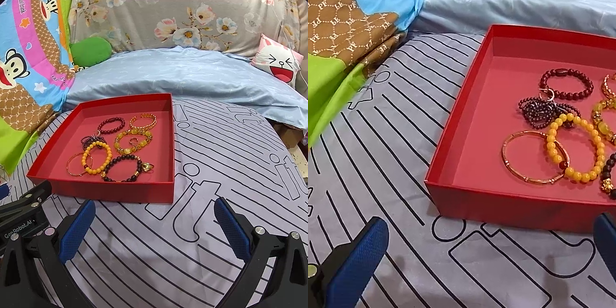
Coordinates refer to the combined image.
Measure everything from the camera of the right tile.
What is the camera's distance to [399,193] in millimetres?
211

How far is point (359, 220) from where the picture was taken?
0.197 meters

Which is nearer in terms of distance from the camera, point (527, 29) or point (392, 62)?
point (527, 29)

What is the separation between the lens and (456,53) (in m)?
0.348

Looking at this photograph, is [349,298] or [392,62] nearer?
[349,298]

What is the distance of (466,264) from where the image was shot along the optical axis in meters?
0.168

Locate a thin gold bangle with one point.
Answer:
(531, 159)

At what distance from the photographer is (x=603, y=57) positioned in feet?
0.924

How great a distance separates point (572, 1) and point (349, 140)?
44.5cm

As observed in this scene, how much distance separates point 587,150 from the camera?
8.41 inches

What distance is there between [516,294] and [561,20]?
0.443 m

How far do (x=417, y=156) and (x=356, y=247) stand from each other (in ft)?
0.488

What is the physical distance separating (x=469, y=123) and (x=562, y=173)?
3.89 inches

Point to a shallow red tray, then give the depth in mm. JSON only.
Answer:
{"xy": [472, 105], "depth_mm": 249}

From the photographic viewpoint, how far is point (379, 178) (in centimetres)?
22.1

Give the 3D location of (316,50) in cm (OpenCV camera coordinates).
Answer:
(-22.4, -15.1, 31.4)

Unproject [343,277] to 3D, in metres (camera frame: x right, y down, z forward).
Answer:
(-0.042, 0.043, 0.074)

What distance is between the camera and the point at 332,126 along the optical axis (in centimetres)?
27.7

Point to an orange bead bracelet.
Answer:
(575, 148)
